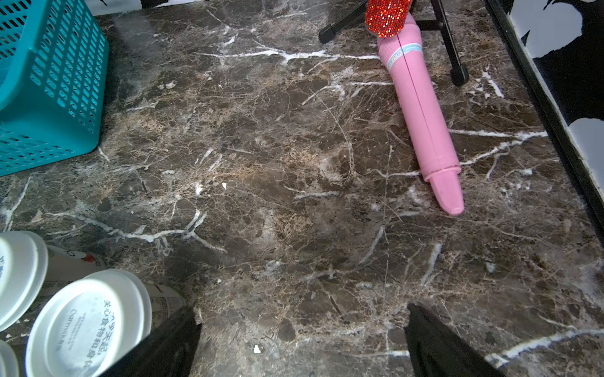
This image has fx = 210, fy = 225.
Work out the vector from the gripper's fingertips to the pink tube, giving x, y, z in meters along the camera axes x right, y up, z backward.
=> (0.114, 0.194, -0.141)
